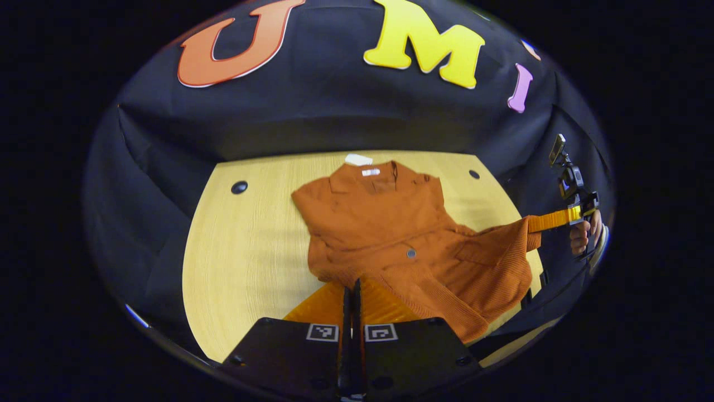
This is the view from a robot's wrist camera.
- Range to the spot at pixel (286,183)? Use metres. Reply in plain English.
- Along the camera's viewing axis, the spot at pixel (286,183) is 0.520 m out.
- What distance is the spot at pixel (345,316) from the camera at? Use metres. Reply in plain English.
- Along the camera's viewing axis, the spot at pixel (345,316) is 0.080 m out.
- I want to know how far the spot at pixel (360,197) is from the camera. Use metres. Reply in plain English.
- The estimated depth of the spot at pixel (360,197) from the camera is 0.503 m.
